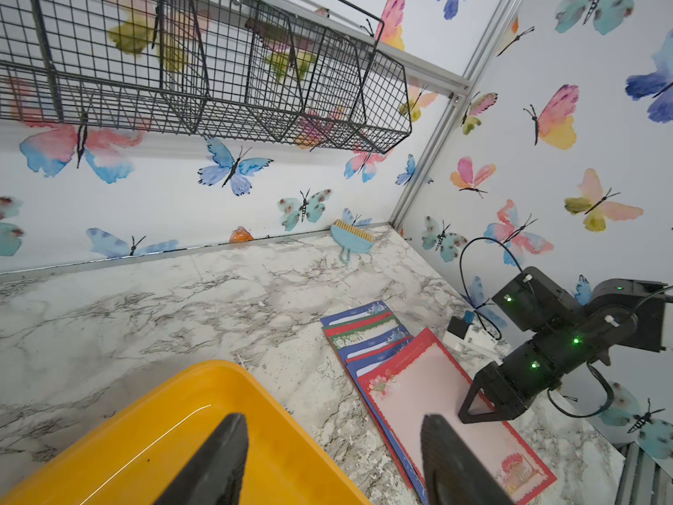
Where along the depth axis is the point at column 493, row 158, counting from the camera?
a. 38.8 cm
b. 76.9 cm
=> b
Distance from camera to the point at column 576, row 432: does it exceed 40 cm?
a. Yes
b. No
=> a
Of the point at column 418, row 479 and the point at column 0, row 404, which is a longer way from the camera?
a. the point at column 0, row 404
b. the point at column 418, row 479
=> b
More than 16 cm between the camera and the point at column 6, row 287?
a. Yes
b. No
=> a
How far is it from the point at column 6, row 287 over to the point at column 493, row 158?
a. 32.3 cm
b. 66.4 cm
c. 46.3 cm
d. 95.3 cm
=> d
How far away does the point at column 569, row 199 sit from the point where this was shot?
a. 145.0 cm
b. 66.8 cm
c. 314.7 cm
d. 30.8 cm
=> b
Can you measure the point at column 569, row 199 to the point at column 559, row 449?
a. 26.9 cm
b. 46.8 cm
c. 15.4 cm
=> b
